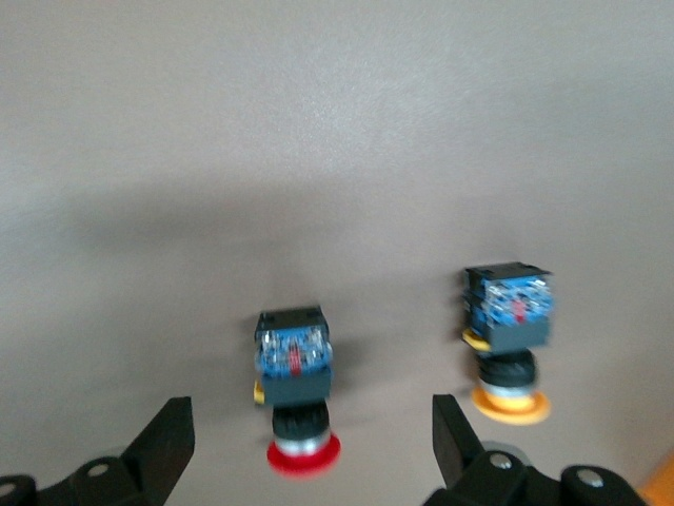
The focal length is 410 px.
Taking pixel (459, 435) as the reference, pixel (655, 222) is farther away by 0.11 m.
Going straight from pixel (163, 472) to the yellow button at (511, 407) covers 0.17 m.
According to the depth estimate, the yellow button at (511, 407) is 0.21 m from the camera.
